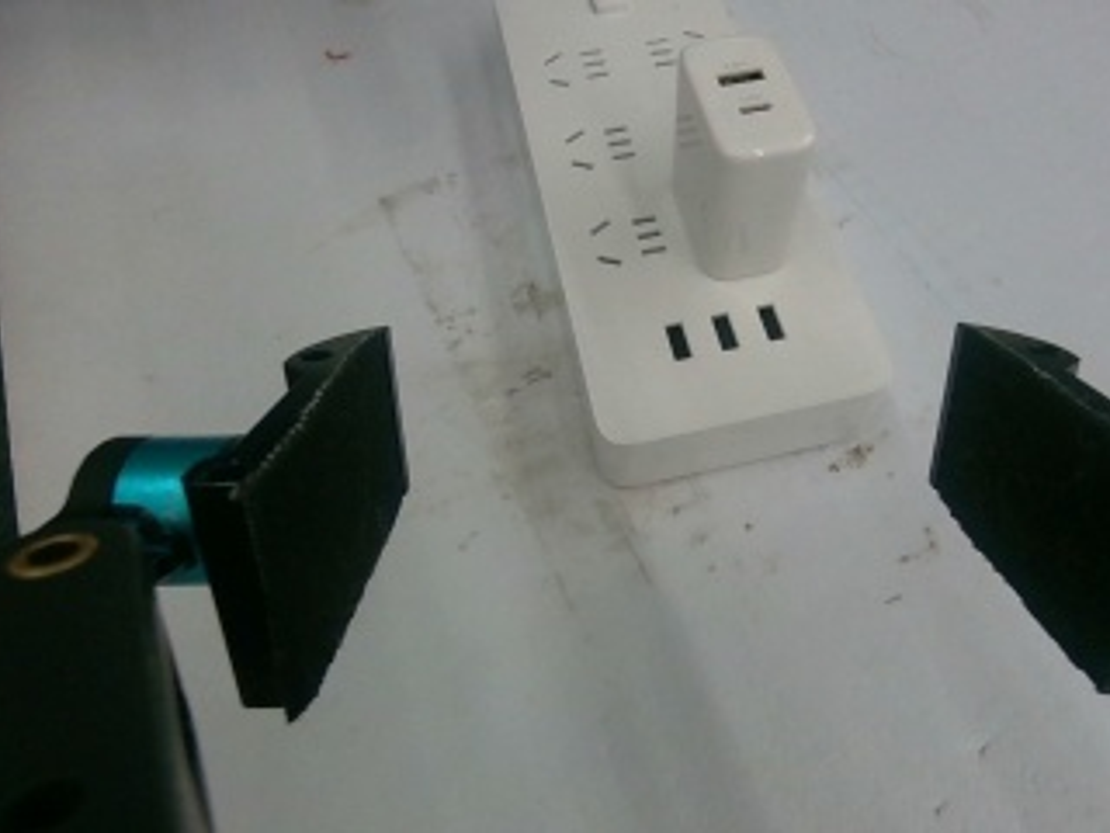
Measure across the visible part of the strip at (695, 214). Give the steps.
Physical span: about 7.7 cm
Edges: (556, 246), (806, 189)
Span in the image = sqrt((806 - 556)^2 + (246 - 189)^2) = 256 px
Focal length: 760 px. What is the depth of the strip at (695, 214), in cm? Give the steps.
Depth = focal length * physical span / span in the image = 760 * 7.7 / 256 = 22.9 cm
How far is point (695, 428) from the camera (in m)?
0.201
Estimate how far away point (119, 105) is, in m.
0.317
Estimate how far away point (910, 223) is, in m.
0.270
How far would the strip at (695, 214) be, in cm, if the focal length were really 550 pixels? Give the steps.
Depth = focal length * physical span / span in the image = 550 * 7.7 / 256 = 16.5 cm
